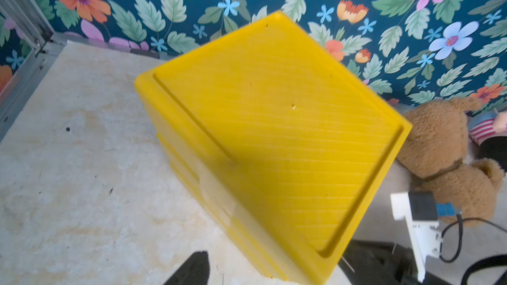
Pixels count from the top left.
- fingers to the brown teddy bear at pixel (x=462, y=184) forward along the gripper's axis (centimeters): 25.1
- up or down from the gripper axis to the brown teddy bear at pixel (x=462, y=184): down
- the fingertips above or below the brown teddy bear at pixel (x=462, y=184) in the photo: below
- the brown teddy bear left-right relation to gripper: right
